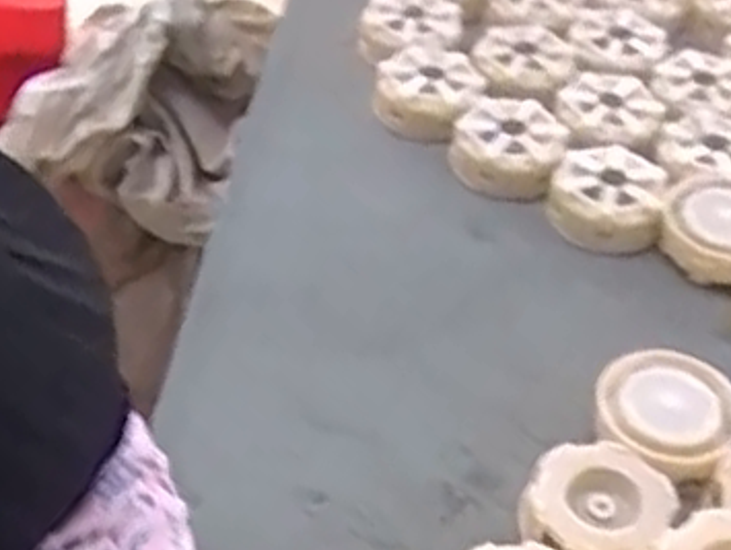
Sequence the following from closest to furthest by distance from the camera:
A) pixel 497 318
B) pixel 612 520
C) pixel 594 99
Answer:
pixel 612 520, pixel 497 318, pixel 594 99

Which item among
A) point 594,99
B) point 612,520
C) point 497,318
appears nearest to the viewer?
point 612,520

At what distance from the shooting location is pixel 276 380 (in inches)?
21.82

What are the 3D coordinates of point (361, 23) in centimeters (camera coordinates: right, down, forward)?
(-0.2, -15.4, 75.7)

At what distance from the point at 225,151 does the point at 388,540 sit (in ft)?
1.293

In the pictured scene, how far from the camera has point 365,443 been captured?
528mm

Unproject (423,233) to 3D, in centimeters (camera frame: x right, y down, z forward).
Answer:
(3.0, -2.1, 64.3)

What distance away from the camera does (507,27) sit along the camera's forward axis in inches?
28.86

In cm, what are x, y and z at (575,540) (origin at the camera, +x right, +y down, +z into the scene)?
(8.2, 10.4, 48.1)

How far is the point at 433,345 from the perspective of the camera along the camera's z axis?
1.907 feet

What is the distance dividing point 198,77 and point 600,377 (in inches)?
17.54

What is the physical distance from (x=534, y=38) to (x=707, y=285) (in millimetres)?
201

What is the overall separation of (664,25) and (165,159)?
1.074 feet

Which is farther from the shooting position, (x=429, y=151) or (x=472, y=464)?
(x=429, y=151)

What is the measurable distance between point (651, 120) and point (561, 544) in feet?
0.917

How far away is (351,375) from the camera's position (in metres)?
0.559

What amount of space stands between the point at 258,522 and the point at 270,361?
0.278 ft

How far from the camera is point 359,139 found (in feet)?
2.292

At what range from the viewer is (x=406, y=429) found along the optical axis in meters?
0.536

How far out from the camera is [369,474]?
52.0 centimetres

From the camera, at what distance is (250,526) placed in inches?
19.70

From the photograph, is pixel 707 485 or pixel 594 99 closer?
pixel 707 485

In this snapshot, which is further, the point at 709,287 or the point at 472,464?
the point at 709,287
